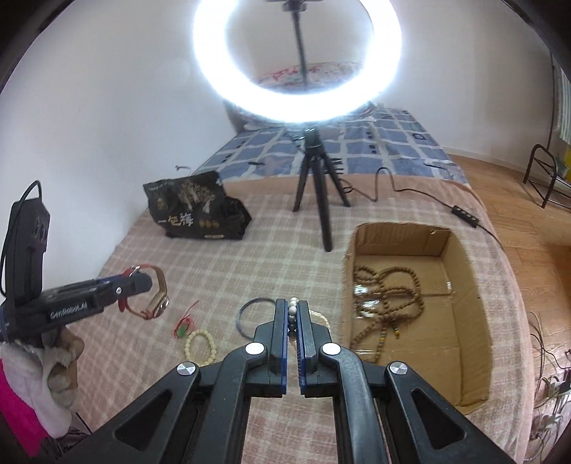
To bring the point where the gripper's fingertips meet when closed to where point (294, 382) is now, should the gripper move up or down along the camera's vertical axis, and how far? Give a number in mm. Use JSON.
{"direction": "down", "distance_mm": 128}

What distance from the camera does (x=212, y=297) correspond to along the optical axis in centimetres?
34.6

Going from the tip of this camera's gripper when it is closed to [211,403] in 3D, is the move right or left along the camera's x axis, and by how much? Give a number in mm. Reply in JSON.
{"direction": "left", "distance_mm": 23}

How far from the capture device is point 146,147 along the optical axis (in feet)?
1.902

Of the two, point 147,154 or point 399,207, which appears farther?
point 147,154

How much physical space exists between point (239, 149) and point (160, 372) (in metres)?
0.896

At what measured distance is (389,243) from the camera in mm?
317

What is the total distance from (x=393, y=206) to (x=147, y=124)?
31.30 inches

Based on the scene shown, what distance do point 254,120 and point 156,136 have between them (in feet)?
1.896

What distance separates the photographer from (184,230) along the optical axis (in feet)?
1.513

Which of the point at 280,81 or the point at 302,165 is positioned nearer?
the point at 302,165

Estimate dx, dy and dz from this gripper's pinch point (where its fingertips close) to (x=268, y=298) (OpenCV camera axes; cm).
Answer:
(-2.9, 4.0, 19.9)

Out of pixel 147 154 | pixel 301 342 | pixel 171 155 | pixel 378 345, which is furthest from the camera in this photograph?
pixel 171 155

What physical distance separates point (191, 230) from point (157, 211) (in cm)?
10.3

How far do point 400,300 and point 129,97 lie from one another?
894 millimetres

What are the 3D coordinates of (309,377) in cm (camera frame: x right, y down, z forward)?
(0.8, 4.6, 6.8)

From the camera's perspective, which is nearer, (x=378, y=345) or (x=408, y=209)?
(x=378, y=345)

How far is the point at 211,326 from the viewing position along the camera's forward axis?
307 mm

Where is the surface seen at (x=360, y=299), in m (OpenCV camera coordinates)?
(0.102, 0.072, 0.288)

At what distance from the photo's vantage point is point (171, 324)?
12.53 inches

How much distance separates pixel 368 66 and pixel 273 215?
346 millimetres

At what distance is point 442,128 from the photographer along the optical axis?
112.4cm

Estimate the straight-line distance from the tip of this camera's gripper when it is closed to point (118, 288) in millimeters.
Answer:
151

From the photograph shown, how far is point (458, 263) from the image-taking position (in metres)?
0.246

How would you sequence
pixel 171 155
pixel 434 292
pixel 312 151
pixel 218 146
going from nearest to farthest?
pixel 434 292 → pixel 312 151 → pixel 171 155 → pixel 218 146

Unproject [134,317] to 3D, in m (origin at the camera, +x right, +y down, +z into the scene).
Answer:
(-0.300, 0.137, 0.337)

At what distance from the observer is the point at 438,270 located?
0.286 metres
